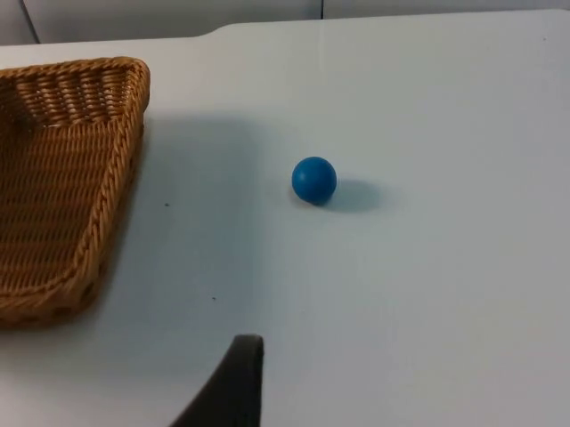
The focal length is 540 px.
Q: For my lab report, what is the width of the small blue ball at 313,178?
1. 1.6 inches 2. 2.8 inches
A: 1
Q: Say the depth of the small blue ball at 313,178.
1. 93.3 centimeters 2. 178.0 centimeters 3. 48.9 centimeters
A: 3
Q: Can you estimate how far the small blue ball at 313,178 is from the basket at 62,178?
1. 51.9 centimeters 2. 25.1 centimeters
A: 2
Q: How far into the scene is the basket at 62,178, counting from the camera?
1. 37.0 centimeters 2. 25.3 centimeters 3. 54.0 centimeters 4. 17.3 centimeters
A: 3
